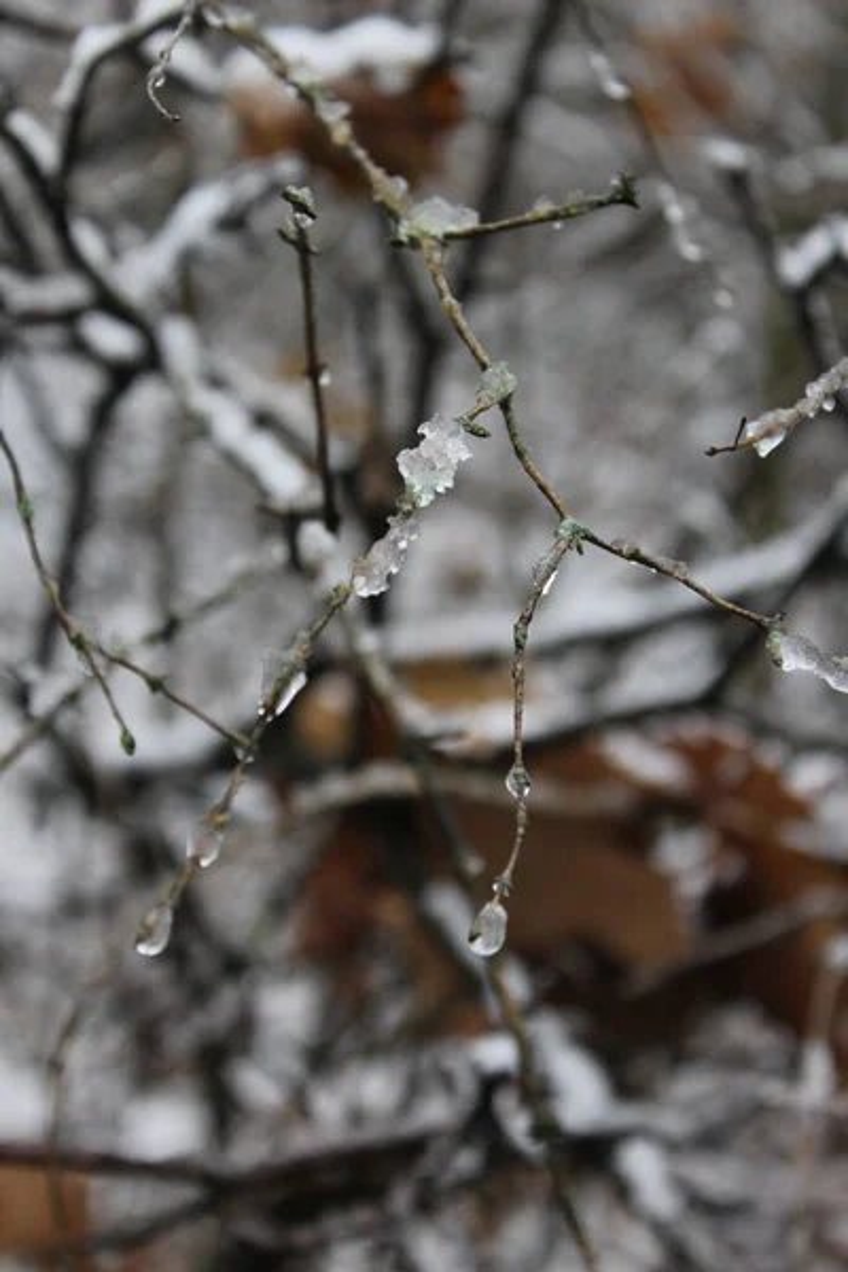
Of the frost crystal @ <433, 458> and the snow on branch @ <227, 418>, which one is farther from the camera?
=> That's the snow on branch.
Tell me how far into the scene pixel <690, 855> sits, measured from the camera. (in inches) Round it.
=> About 23 in.
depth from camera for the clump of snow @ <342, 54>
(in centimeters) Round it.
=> It's about 50 cm away.
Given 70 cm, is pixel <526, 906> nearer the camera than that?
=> yes
